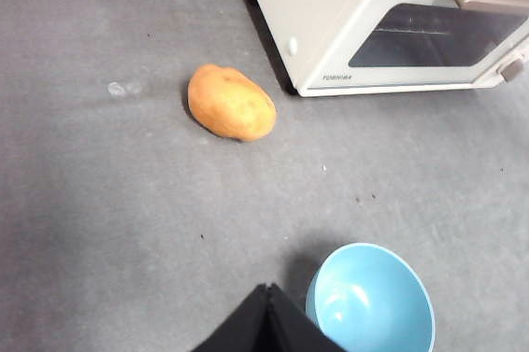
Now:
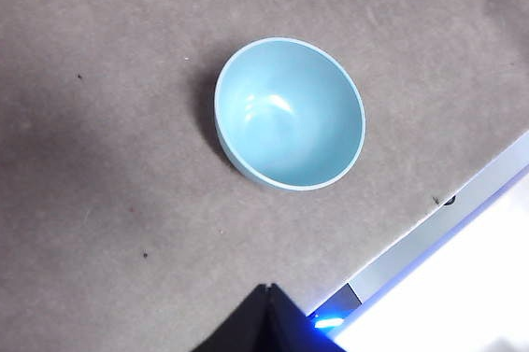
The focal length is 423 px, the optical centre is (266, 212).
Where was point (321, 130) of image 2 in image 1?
[390, 325]
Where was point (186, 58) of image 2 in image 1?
[285, 237]
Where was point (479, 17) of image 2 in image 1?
[524, 250]
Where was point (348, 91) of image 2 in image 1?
[421, 298]
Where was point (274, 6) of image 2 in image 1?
[359, 209]
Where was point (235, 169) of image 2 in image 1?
hidden
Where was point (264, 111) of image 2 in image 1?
[341, 296]
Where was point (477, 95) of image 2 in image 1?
[520, 319]
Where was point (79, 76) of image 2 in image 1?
[202, 235]
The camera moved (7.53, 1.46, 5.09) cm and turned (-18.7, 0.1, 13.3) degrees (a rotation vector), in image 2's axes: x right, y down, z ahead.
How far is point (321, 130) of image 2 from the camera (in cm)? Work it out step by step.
Match in image 1: (390, 325)
Lens distortion: small
Without the rotation = (390, 325) rotated by (18.7, -0.1, -13.3) degrees = (393, 155)
Shift in x = 393 - 321 = 72 px
Pixels from centre = 393 - 266 = 127 px
Depth = (focal length * move right - pixels from centre * move ahead) / shift = (423 * 7.53 - 127 * 5.09) / 72 = (3185.19 - 646.43) / 72 = 2538.76 / 72 = 35.3 cm
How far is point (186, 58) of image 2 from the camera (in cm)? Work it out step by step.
Match in image 1: (285, 237)
Lens distortion: small
Without the rotation = (285, 237) rotated by (18.7, -0.1, -13.3) degrees = (274, 92)
Shift in x = 274 - 186 = 88 px
Pixels from centre = 274 - 266 = 8 px
Depth = (focal length * move right - pixels from centre * move ahead) / shift = (423 * 7.53 - 8 * 5.09) / 88 = (3185.19 - 40.72) / 88 = 3144.47 / 88 = 35.7 cm
